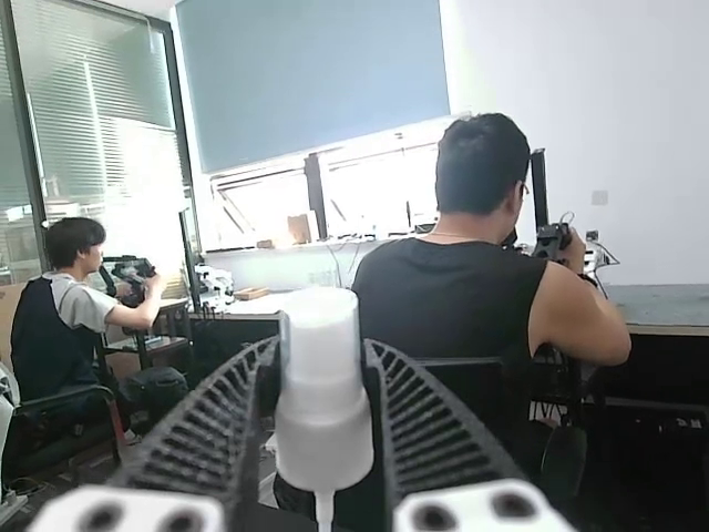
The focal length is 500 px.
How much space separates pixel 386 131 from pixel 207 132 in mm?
1247

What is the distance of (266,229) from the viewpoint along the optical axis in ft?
9.826

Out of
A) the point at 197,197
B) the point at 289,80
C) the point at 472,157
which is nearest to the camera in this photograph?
the point at 472,157

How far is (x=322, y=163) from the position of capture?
269.3 centimetres

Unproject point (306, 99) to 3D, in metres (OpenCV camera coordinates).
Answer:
(-0.207, -0.844, 2.614)

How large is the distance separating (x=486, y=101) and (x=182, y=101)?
6.494ft

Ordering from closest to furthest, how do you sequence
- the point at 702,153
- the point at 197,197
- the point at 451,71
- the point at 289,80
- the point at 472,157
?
the point at 472,157
the point at 702,153
the point at 451,71
the point at 289,80
the point at 197,197

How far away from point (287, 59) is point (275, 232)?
945 millimetres

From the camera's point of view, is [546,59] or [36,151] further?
[36,151]

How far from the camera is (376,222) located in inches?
101.34

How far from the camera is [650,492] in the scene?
1.390 meters

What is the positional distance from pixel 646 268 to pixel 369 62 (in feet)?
4.842

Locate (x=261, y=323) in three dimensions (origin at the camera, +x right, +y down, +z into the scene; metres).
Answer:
(-0.360, 0.261, 2.149)

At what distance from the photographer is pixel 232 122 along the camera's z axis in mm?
2939

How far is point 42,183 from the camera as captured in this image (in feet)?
9.065

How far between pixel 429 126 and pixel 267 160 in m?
0.967

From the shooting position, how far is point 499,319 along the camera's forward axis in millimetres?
795

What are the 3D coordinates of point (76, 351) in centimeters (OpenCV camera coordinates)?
(-97.3, 32.5, 183.0)

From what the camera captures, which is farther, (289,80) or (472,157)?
(289,80)

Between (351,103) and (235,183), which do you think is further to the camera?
(235,183)

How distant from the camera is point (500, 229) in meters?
0.889

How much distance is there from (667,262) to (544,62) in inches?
33.93

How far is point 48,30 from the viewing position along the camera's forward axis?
2.797m
